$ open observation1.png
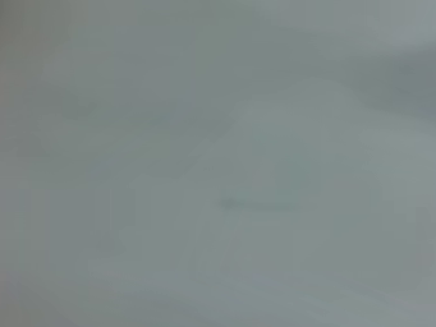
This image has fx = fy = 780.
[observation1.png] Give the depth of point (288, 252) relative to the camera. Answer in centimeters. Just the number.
26.2
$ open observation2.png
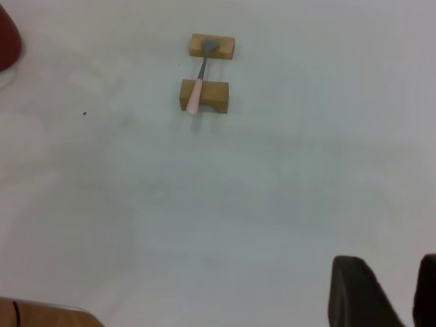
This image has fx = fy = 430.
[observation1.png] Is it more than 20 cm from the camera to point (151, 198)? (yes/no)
yes
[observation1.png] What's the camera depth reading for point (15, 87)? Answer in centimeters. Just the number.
27.2
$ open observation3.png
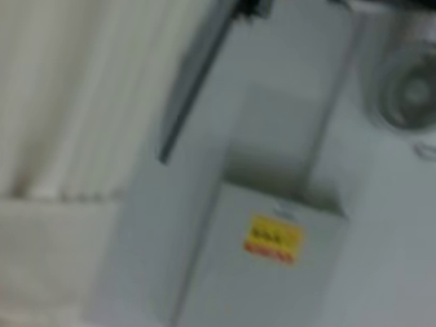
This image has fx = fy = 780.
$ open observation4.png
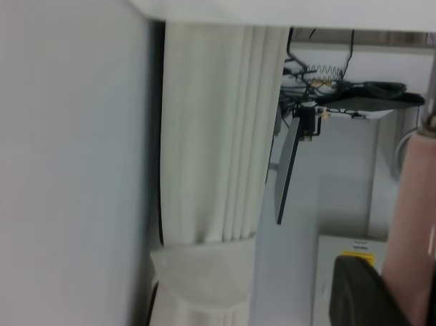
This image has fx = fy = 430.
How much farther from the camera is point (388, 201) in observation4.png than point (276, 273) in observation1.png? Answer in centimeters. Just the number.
200.8
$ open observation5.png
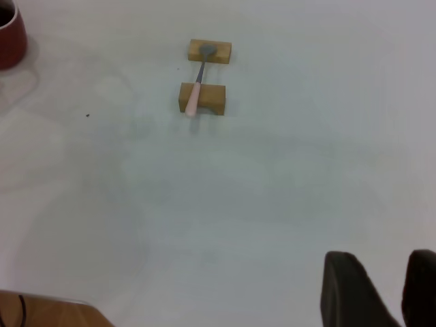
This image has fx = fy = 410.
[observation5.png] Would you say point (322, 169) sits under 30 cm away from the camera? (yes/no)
no
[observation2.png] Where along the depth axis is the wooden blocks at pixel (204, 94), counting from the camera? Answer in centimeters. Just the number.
48.9
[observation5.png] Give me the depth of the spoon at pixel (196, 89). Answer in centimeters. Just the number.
48.8
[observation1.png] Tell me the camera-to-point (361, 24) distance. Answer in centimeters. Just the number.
22.9
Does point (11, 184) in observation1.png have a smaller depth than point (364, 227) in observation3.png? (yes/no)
yes
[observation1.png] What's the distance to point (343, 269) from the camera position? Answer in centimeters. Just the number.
25.8
